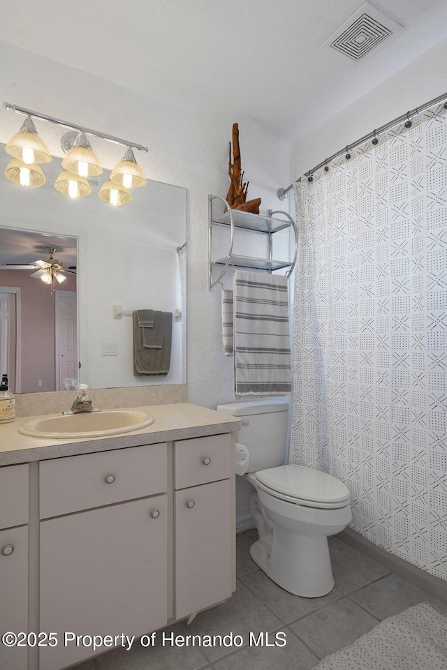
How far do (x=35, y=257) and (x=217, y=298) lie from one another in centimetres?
95

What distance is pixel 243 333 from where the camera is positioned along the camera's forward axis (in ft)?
6.68

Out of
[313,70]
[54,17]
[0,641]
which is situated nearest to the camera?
[0,641]

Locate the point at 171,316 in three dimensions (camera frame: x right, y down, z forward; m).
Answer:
(-0.27, -0.10, 1.97)

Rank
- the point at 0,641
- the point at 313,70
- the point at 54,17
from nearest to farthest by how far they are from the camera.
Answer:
the point at 0,641, the point at 54,17, the point at 313,70

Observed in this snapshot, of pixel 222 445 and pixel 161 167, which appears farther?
pixel 161 167

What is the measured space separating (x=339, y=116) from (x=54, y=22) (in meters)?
1.46

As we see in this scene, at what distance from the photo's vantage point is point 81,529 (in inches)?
47.4

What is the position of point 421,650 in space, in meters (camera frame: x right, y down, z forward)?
(0.70, 1.12, 1.34)

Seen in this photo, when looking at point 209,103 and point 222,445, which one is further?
point 209,103

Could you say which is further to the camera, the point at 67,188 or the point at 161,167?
the point at 161,167

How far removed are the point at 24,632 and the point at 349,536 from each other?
5.18 feet

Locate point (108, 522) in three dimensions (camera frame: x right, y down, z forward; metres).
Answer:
(-0.38, 0.62, 1.25)

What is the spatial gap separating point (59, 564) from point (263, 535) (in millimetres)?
1104

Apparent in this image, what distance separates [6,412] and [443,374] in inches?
69.1

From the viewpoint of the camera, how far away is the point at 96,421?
1595 mm

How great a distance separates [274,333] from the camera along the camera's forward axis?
2.15m

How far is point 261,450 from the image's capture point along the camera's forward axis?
2096mm

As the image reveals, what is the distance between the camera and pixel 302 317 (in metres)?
2.25

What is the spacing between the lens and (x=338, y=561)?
1919 mm

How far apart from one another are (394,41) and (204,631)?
2.55 metres

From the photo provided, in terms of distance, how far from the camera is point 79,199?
172 centimetres

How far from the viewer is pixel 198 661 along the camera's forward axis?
1332mm
